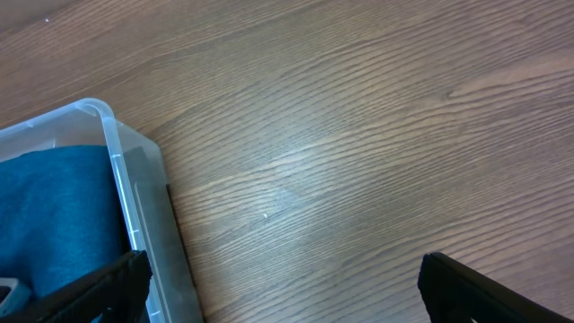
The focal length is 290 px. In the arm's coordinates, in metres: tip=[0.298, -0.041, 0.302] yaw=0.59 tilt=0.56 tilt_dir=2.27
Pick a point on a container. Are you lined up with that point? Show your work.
Container: pixel (81, 124)
Spot straight below the gripper: (301, 214)
Error right in the picture ≈ -0.261 m
Error up in the picture ≈ 0.108 m
Picture right, in the arm's axes = (cos(yaw), sin(yaw)) = (cos(0.59), sin(0.59)) = (0.831, 0.556)
Picture up, in the arm's axes = (-sin(yaw), cos(yaw)) = (-0.556, 0.831)
Move = error right × picture right + error up × picture up = -0.261 × (0.831, 0.556) + 0.108 × (-0.556, 0.831) = (-0.277, -0.055) m
Goal = tip + move = (0.298, -0.041) + (-0.277, -0.055) = (0.021, -0.096) m
Distance to move = √((-0.277)² + (-0.055)²) = 0.282 m
Lined up (within 0.02 m)? 0.282 ≥ 0.02, so no
